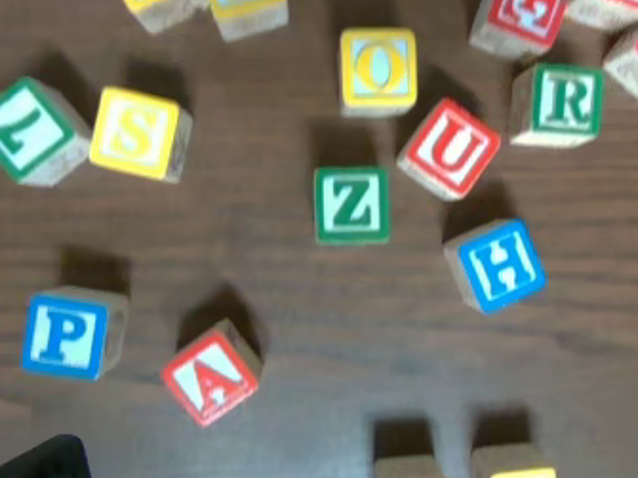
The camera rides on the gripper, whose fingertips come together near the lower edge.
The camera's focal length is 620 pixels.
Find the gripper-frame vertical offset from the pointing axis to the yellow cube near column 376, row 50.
Up: 3.6 centimetres
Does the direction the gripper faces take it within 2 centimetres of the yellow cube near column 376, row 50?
No
